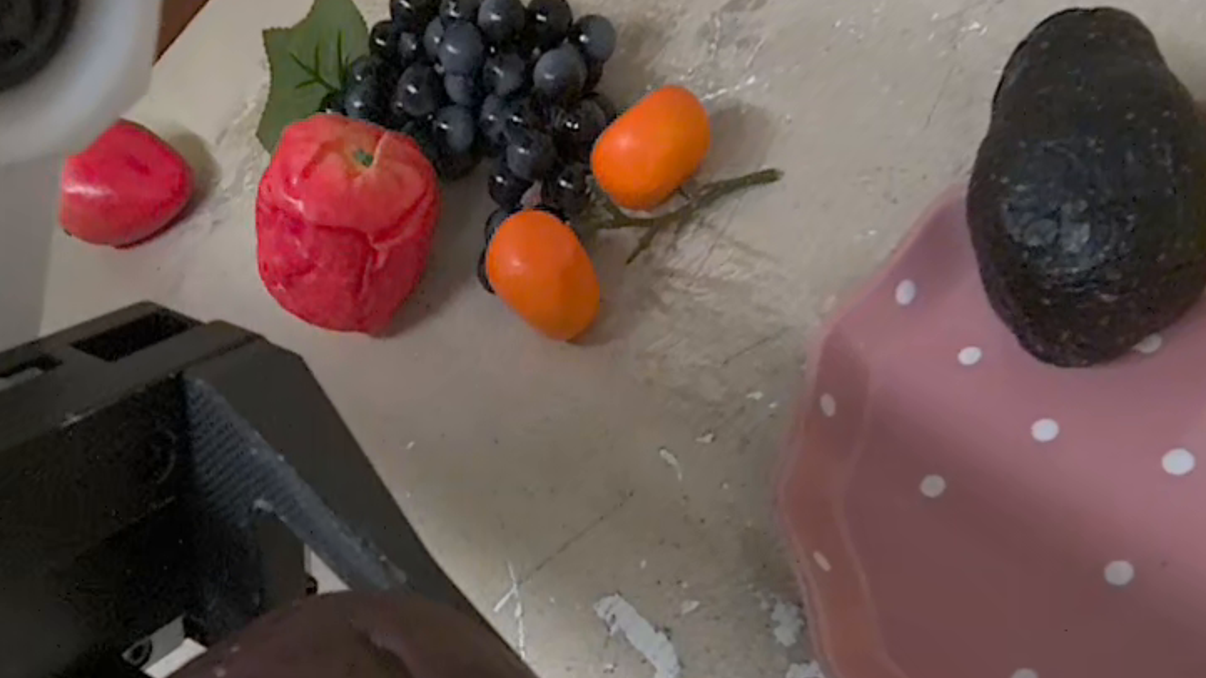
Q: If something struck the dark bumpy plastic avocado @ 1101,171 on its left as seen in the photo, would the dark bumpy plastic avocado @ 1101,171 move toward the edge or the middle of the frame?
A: the edge
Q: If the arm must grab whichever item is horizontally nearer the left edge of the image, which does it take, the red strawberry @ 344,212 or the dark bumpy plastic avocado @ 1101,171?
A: the red strawberry
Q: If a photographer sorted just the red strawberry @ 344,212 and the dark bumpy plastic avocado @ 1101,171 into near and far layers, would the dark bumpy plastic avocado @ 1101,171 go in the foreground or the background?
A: the foreground
